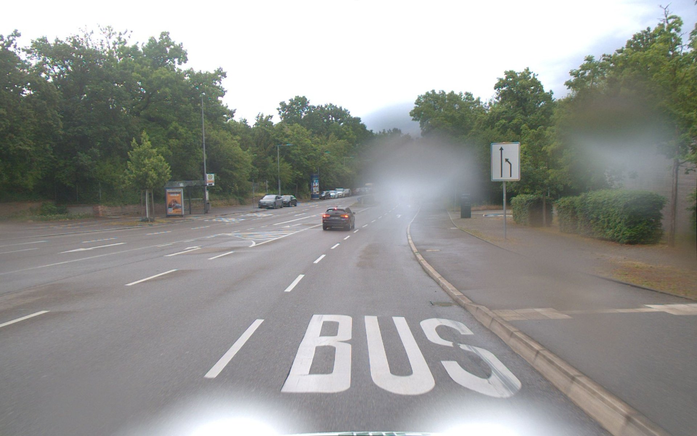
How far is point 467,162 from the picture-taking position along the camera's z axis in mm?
63809

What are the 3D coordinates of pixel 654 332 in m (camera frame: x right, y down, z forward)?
(3.45, 1.29, 6.72)

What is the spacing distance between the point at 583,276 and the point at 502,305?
480cm

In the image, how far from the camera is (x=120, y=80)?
162 feet

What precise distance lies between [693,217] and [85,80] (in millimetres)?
44537

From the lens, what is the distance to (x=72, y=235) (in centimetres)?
2868

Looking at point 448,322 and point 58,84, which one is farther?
point 58,84

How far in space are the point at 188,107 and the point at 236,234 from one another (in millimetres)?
25761

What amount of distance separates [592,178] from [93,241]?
21.3 metres

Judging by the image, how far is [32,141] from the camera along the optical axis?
40.5m

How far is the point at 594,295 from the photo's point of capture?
9933mm

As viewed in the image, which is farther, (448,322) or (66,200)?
(66,200)

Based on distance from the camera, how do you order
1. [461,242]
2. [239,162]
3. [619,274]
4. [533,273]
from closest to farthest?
1. [619,274]
2. [533,273]
3. [461,242]
4. [239,162]

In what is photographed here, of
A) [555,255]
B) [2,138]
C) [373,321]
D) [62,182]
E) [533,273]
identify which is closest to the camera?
[373,321]

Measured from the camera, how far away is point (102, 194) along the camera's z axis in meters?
46.4

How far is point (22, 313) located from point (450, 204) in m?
68.7

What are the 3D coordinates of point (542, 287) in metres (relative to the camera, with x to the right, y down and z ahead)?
(3.67, 1.35, 11.45)

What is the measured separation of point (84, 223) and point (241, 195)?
3864cm

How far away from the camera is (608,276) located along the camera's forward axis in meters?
12.3

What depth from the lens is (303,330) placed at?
7823 millimetres

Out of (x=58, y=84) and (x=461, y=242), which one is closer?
(x=461, y=242)

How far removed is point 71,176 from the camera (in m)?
45.4

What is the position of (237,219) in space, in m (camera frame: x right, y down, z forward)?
(-9.67, 0.43, 48.42)
